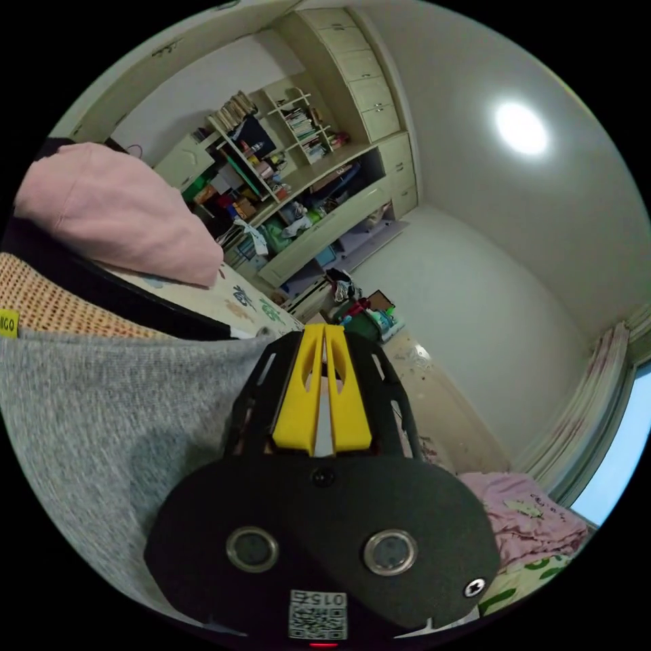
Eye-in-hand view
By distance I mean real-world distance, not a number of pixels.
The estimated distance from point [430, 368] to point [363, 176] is 11.7 ft.
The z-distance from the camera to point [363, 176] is 9.5 ft.
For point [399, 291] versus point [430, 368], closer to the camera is point [430, 368].
